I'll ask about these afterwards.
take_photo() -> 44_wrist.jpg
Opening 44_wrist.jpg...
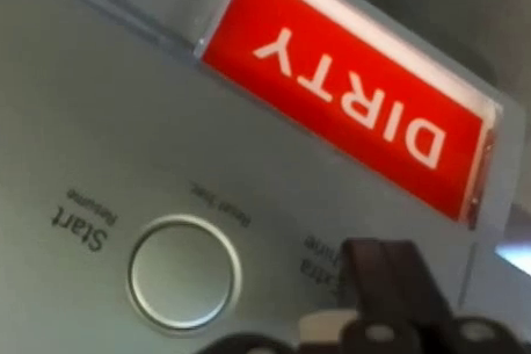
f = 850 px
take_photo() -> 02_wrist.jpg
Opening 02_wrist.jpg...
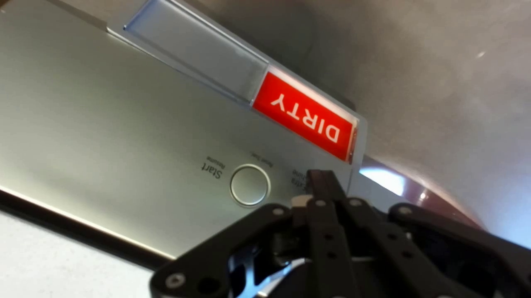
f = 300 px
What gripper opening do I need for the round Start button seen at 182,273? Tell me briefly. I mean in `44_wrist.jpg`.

23 millimeters

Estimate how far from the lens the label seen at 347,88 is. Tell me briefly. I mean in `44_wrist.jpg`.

Estimated at 210 millimeters.

